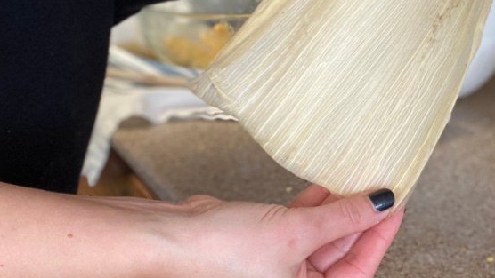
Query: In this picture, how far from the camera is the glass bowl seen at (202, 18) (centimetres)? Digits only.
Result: 108.5
